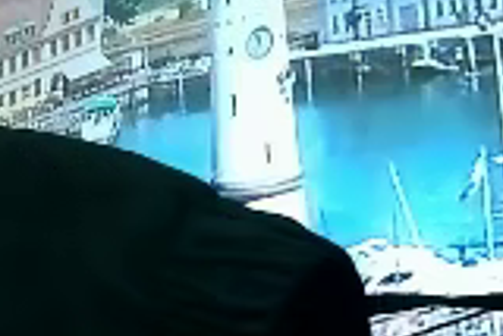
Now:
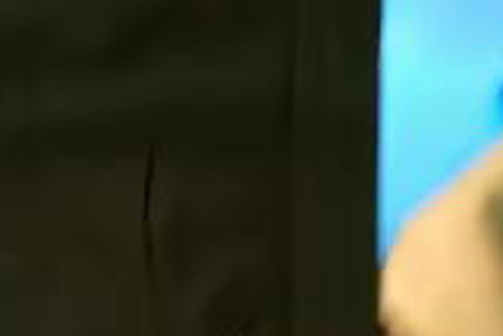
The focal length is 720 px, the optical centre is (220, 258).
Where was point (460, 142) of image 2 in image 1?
out of view
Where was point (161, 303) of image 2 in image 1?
out of view
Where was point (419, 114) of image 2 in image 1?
out of view
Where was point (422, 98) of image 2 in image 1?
out of view
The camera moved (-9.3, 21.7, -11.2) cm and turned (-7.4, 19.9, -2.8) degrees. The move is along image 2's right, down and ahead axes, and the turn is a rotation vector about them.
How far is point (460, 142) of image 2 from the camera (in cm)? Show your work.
In image 1: out of view, so can't triangulate
Depth by eye ≈ 42.1 cm
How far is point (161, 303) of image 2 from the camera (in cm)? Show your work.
In image 1: out of view, so can't triangulate
Depth by eye ≈ 40.1 cm
